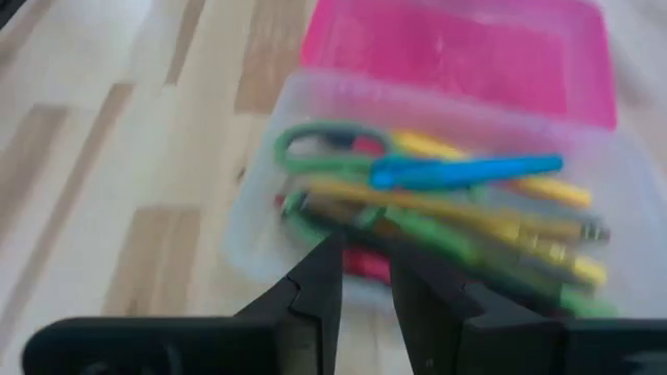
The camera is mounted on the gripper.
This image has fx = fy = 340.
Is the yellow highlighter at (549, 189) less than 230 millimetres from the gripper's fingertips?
yep
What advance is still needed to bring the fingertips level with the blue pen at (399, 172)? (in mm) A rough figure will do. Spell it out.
ninety-four millimetres
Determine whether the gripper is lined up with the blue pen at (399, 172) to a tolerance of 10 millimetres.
nope
